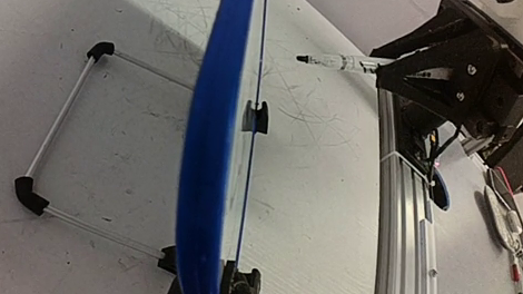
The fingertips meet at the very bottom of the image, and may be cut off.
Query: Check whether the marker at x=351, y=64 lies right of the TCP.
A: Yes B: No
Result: A: Yes
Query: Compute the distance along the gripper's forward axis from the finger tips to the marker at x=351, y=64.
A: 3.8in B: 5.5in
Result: B: 5.5in
